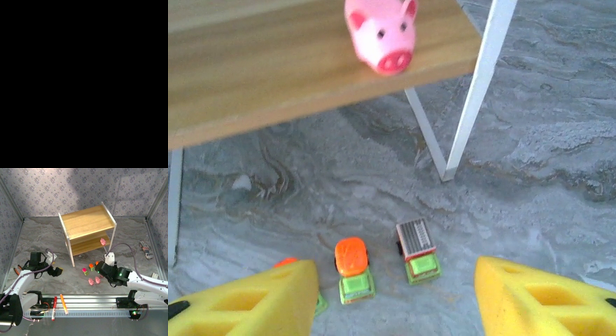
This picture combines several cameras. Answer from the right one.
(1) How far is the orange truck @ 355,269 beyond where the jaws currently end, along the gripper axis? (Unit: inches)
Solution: Moving straight along its axis, the tool tip reaches the level of the orange truck @ 355,269 after 3.7 in.
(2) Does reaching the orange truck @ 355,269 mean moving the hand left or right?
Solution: The orange truck @ 355,269 lies to the gripper's left.
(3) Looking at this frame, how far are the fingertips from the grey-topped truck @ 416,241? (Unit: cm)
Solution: The distance from the fingertips to the grey-topped truck @ 416,241 is 13.4 cm.
